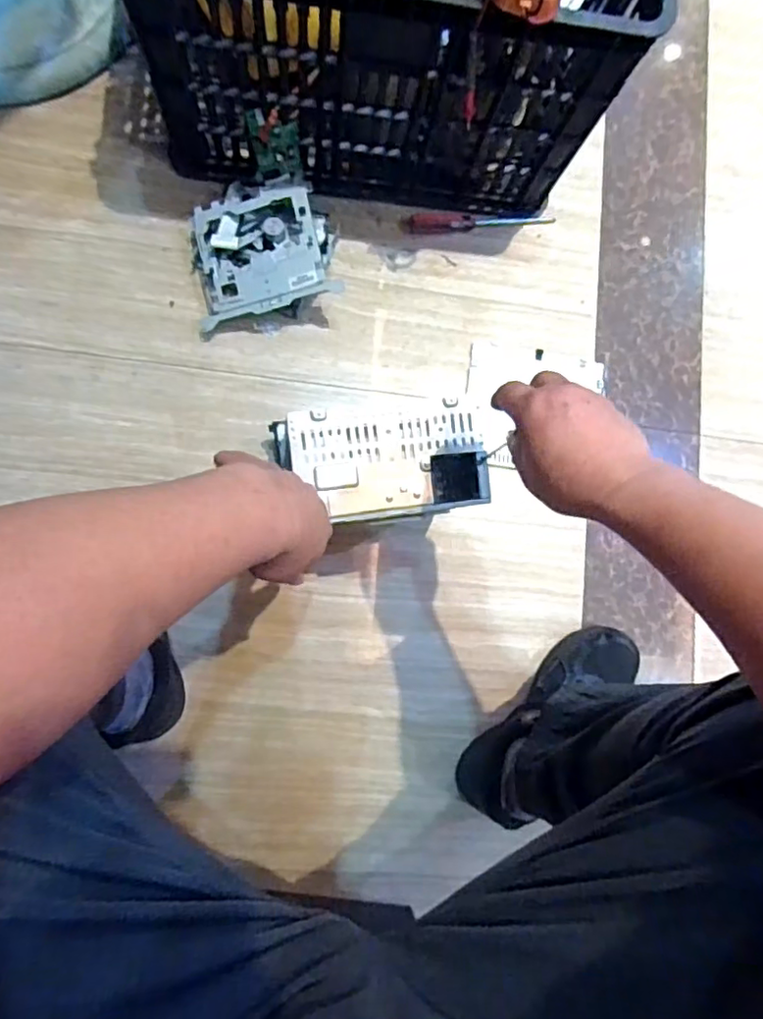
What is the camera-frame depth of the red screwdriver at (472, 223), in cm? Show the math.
Edge pixels: (400, 223), (553, 223)
True span across the line of sight: about 19.7 cm
Span in pixels = 553 - 400 = 153 px
Focal length: about 600 px
Distance = focal length * true span / span in pixels = 600 * 19.7 / 153 = 77.3 cm
